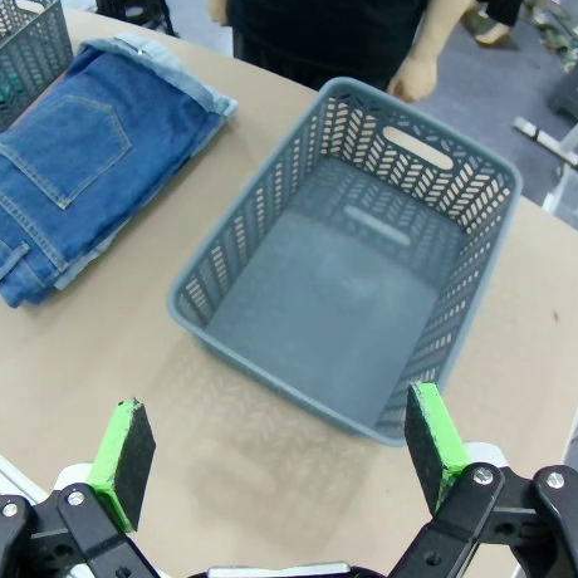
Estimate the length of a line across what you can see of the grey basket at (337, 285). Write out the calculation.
Physical size ~ 22.2 cm
Opposite edges: (247, 190), (471, 322)
Size in the image = sqrt((471 - 247)**2 + (322 - 190)**2) = 260 px
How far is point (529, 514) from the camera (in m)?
0.084
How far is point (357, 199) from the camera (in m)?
0.533
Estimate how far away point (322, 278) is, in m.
0.493
